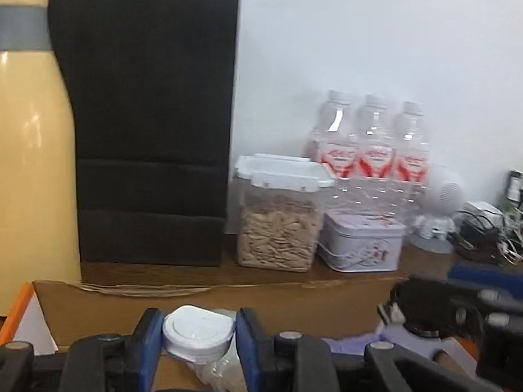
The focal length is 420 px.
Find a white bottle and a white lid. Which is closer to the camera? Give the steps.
White bottle: at (410, 160), depth ≈ 56.1 cm
White lid: at (267, 171), depth ≈ 48.2 cm
Depths: 48.2 < 56.1
Closer: white lid
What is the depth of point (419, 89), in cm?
57.6
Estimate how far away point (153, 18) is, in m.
0.432
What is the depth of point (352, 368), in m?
0.094
